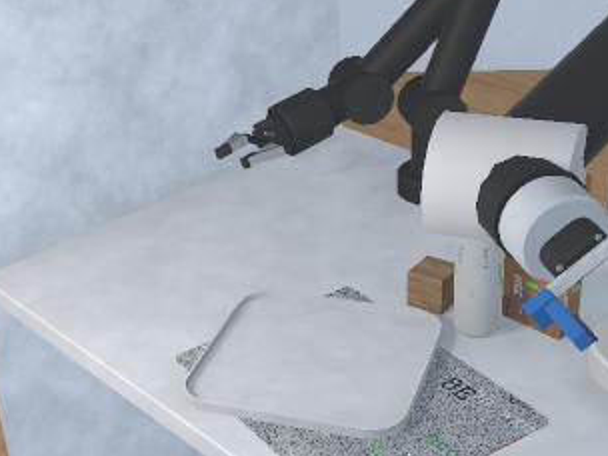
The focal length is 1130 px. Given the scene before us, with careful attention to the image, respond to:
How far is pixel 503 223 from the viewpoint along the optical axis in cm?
87.1

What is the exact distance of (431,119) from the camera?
150.6 centimetres

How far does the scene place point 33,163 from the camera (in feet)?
4.769

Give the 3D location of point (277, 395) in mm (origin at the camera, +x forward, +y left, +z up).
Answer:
(1193, 28, -177)

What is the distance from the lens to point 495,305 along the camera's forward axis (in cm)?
125.8

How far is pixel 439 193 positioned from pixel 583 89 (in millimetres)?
151

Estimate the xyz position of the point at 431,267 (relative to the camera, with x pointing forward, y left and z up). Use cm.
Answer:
(133.0, -14.8, -4.6)

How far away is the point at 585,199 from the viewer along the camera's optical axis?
2.762 ft

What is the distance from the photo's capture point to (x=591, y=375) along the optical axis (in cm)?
120.7

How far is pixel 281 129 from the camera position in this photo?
1497 millimetres

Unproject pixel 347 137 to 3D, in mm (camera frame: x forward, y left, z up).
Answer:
(1785, -66, 141)

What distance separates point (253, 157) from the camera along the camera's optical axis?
1464 millimetres

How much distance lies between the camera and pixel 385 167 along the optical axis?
1682mm

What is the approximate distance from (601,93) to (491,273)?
0.326 meters
